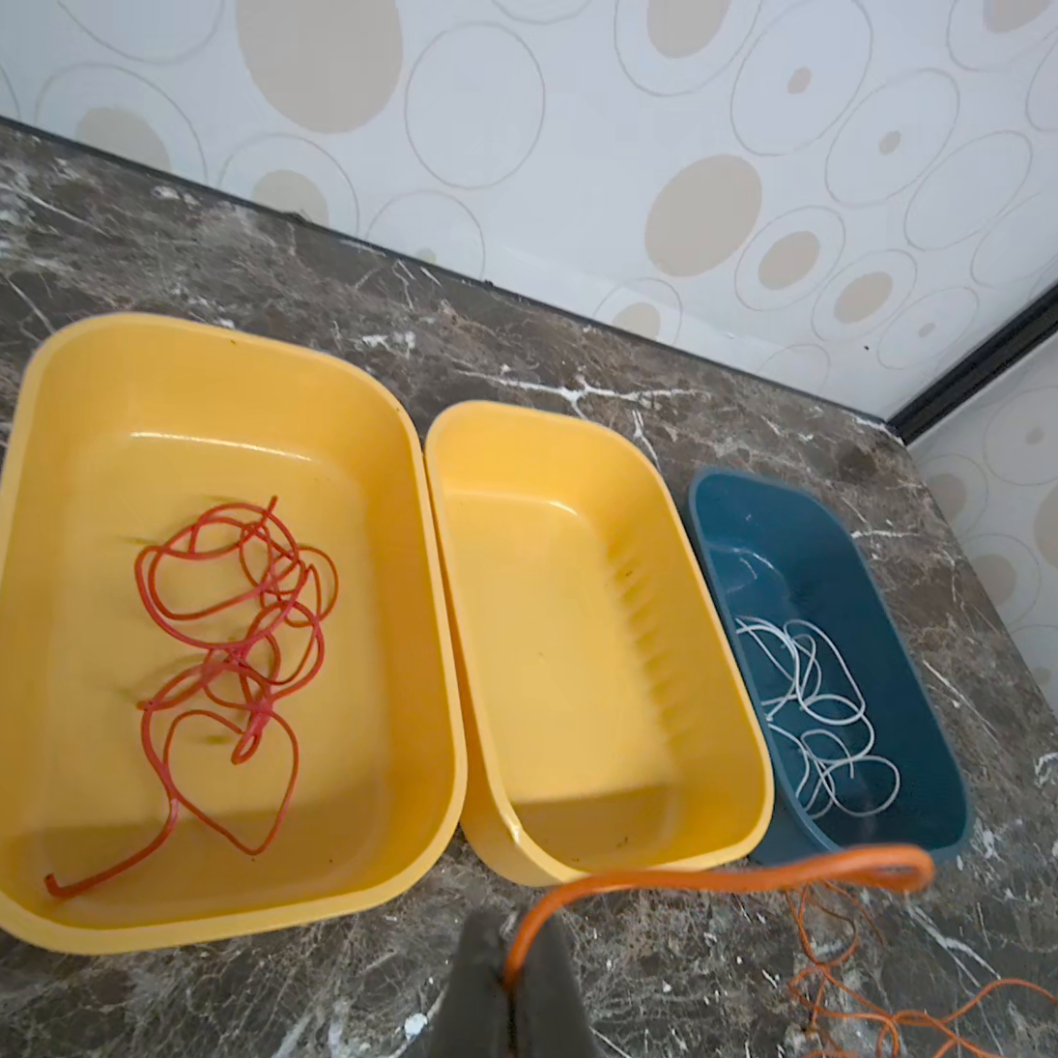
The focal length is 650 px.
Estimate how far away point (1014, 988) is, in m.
0.428
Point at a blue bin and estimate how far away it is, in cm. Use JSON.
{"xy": [782, 565], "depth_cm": 51.5}
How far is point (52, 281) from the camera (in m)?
0.356
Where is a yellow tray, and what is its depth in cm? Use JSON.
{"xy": [170, 416], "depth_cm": 32.7}
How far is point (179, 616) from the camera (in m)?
0.284
